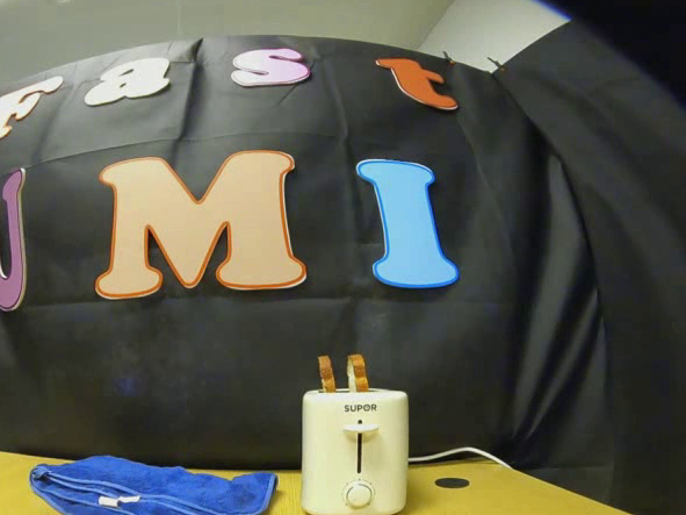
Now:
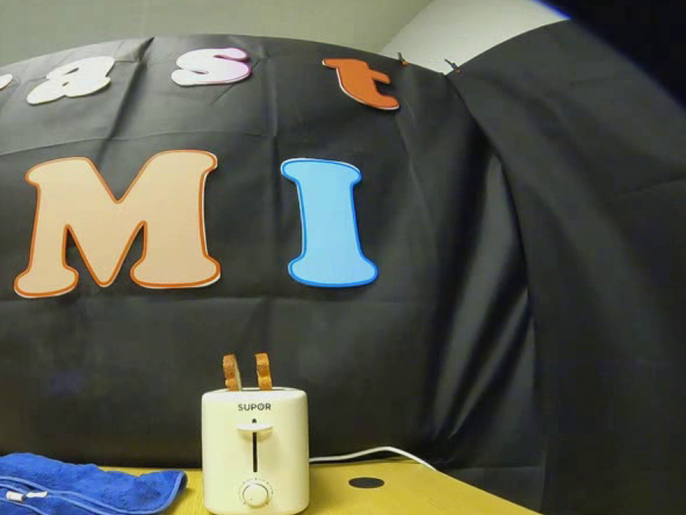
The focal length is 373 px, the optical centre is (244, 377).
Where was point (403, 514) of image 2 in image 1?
[490, 513]
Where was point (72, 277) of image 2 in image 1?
[156, 278]
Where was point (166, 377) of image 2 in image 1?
[255, 378]
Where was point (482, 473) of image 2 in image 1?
[556, 473]
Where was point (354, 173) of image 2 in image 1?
[427, 174]
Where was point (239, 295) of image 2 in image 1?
[325, 296]
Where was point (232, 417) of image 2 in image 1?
[338, 418]
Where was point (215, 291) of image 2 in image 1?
[301, 292]
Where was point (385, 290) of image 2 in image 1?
[466, 290]
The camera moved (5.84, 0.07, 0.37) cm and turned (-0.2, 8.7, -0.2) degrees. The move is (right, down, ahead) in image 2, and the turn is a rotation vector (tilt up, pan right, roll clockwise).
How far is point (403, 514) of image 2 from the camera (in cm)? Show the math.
Match in image 1: (490, 513)
Lens distortion: too large to triangulate
Depth by eye ≈ 42.1 cm
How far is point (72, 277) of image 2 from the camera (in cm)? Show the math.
Match in image 1: (156, 278)
Lens distortion: too large to triangulate
Depth by eye ≈ 61.6 cm
